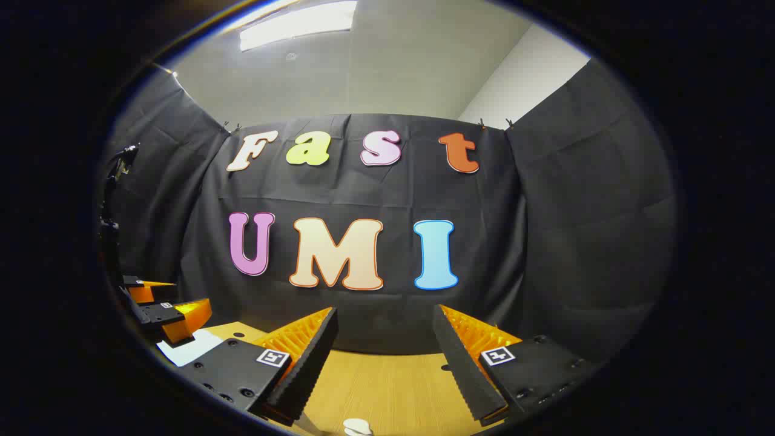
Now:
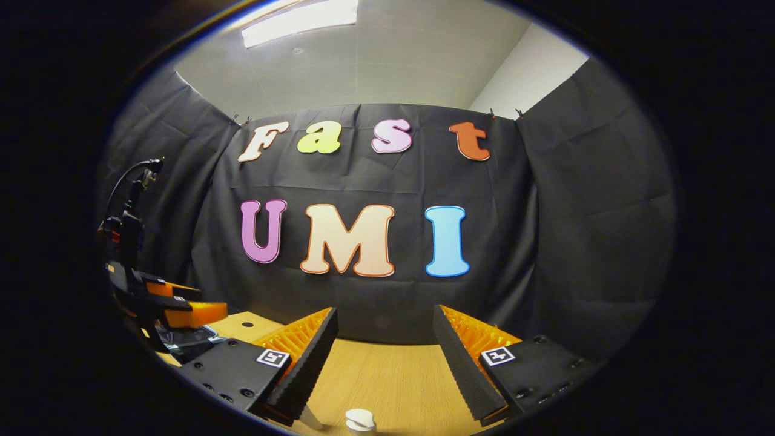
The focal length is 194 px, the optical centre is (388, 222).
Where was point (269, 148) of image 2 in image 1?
[257, 157]
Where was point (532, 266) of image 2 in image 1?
[521, 276]
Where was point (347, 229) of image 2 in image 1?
[336, 243]
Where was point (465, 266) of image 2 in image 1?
[453, 279]
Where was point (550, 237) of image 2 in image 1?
[539, 247]
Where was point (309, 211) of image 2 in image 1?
[297, 224]
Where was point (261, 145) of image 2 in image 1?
[250, 155]
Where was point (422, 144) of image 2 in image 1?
[412, 156]
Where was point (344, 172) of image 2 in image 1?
[333, 185]
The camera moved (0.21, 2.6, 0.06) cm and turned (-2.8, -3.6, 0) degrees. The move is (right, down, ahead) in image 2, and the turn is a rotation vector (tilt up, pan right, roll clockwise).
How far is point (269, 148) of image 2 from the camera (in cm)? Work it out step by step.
Match in image 1: (257, 157)
Lens distortion: too large to triangulate
Estimated depth: about 86.4 cm
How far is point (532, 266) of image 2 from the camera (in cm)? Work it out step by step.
Match in image 1: (521, 276)
Lens distortion: too large to triangulate
Estimated depth: about 72.8 cm
